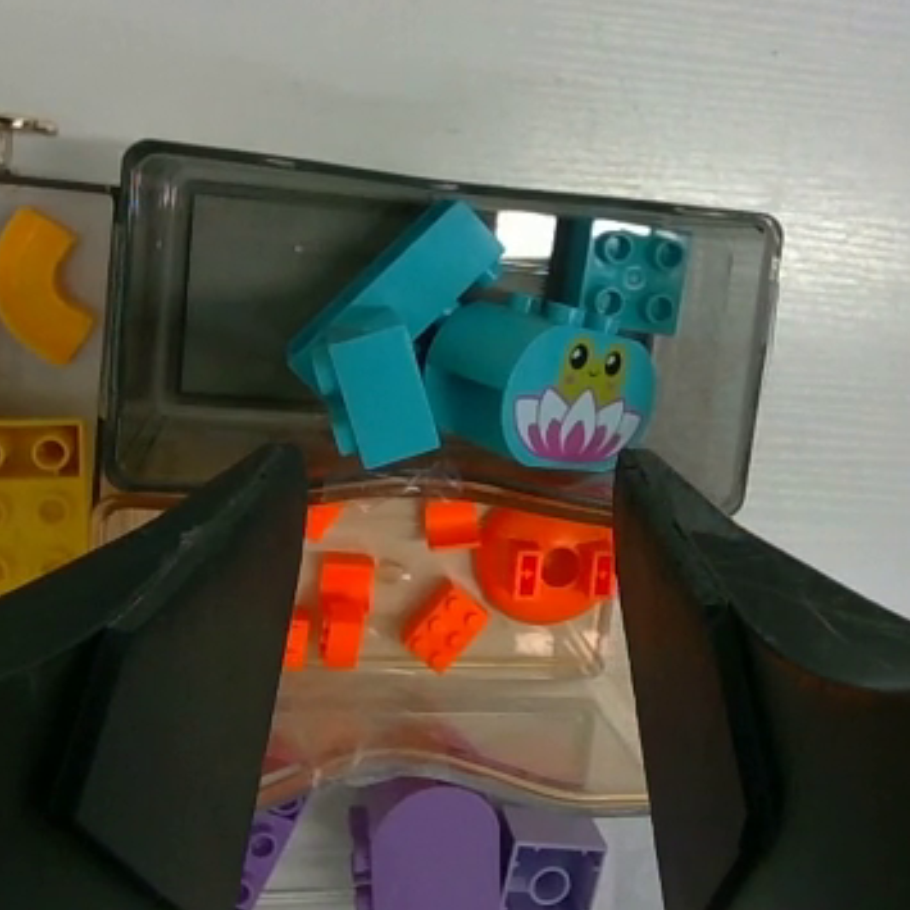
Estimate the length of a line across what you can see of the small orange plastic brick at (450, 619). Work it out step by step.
Real span ≈ 2.5 cm
Edge pixels: (417, 658), (471, 596)
Span in pixels = √((471 - 417)² + (658 - 596)²) = 82 px
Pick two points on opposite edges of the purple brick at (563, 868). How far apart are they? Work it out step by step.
Real span ≈ 3.1 cm
Edge pixels: (503, 868), (601, 868)
Span in pixels = 601 - 503 = 98 px
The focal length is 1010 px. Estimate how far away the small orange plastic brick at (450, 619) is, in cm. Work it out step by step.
Distance from the camera = focal length · real span / span in pixels = 1010 · 2.5 / 82 = 30.8 cm
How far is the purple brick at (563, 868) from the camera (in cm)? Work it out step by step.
Distance from the camera = focal length · real span / span in pixels = 1010 · 3.1 / 98 = 31.9 cm
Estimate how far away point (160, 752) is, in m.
0.09
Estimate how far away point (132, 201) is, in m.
0.22
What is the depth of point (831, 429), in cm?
33.7
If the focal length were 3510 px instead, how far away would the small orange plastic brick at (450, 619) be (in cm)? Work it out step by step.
Distance from the camera = focal length · real span / span in pixels = 3510 · 2.5 / 82 = 107.0 cm
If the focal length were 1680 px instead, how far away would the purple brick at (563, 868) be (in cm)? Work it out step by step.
Distance from the camera = focal length · real span / span in pixels = 1680 · 3.1 / 98 = 53.1 cm
